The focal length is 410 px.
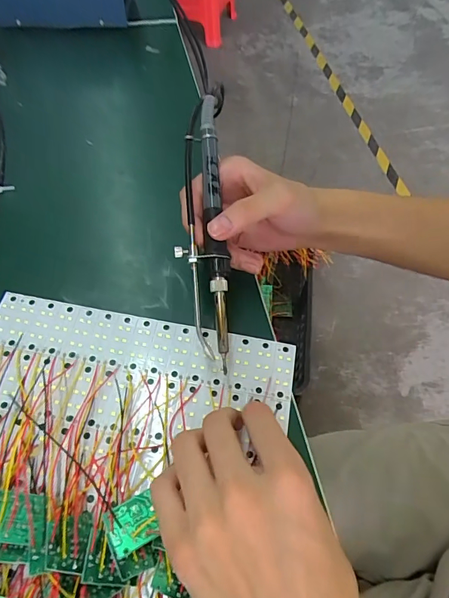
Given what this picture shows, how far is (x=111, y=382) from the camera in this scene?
301 millimetres

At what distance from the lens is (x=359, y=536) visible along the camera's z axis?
386mm

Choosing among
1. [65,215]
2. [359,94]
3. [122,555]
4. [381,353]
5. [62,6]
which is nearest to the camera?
[122,555]

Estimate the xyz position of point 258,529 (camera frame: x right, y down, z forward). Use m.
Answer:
(0.015, 0.104, 0.184)

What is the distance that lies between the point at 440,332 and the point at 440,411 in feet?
0.782

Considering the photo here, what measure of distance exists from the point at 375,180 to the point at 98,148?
1555mm

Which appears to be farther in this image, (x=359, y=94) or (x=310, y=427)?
(x=359, y=94)

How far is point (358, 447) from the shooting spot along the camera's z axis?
42.6 centimetres

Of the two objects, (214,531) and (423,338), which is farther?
(423,338)

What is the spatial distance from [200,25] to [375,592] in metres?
2.150

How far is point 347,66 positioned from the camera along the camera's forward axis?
198.6cm

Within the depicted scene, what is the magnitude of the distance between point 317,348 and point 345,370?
9.1 centimetres

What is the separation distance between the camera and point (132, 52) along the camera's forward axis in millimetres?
534

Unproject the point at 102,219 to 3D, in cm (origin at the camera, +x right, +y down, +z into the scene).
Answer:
(-11.8, -7.6, 39.4)

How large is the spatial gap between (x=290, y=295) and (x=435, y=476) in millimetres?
815

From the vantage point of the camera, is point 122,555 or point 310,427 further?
point 310,427

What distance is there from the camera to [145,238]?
379mm

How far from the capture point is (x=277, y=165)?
5.280 ft

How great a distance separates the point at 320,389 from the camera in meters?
1.072

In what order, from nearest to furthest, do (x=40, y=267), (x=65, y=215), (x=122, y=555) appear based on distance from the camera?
1. (x=122, y=555)
2. (x=40, y=267)
3. (x=65, y=215)

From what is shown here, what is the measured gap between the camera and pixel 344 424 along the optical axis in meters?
1.024

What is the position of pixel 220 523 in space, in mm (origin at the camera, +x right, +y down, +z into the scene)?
(-2, 104, 189)

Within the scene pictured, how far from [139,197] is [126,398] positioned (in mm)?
207
